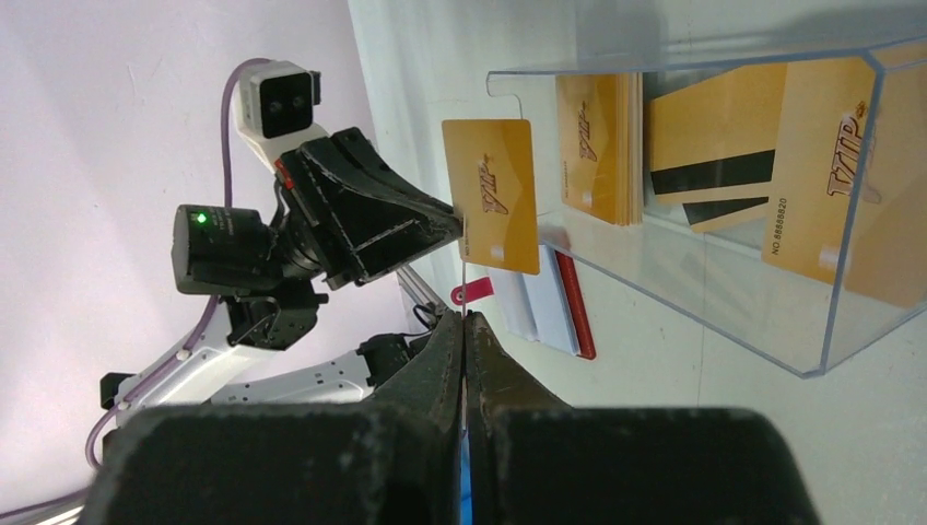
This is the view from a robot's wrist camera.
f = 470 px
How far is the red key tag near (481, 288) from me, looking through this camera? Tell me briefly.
About 51.9 cm.
